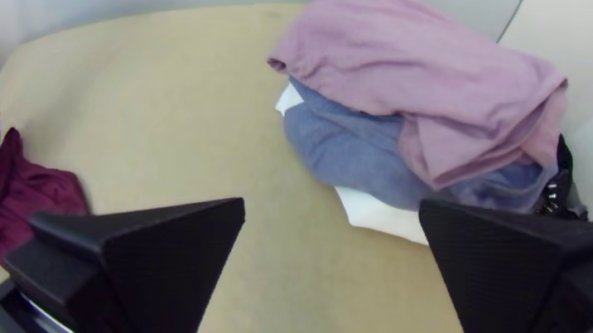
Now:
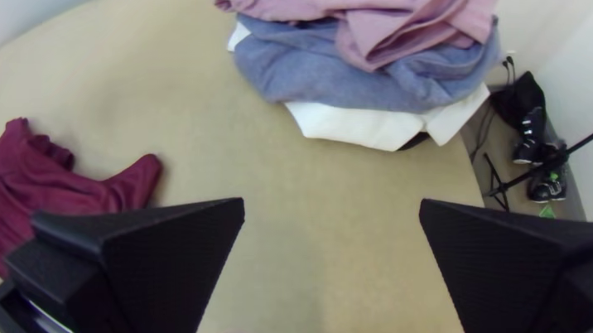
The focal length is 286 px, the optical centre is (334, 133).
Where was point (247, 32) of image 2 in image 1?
[300, 100]
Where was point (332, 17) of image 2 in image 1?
[398, 114]
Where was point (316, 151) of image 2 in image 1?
[358, 235]
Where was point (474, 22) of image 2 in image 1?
[542, 147]
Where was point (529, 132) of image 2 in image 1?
[554, 196]
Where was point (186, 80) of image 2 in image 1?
[229, 136]
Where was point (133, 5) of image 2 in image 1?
[178, 33]
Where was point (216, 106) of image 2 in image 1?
[259, 172]
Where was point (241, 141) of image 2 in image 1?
[282, 214]
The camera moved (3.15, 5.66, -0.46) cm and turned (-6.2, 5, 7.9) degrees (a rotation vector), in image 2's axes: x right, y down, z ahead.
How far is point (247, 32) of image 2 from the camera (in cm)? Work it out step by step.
Match in image 1: (300, 100)
Lens distortion: too large to triangulate
Depth ≈ 32.1 cm
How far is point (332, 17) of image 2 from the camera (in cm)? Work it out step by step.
Match in image 1: (398, 114)
Lens distortion: too large to triangulate
Depth ≈ 24.8 cm
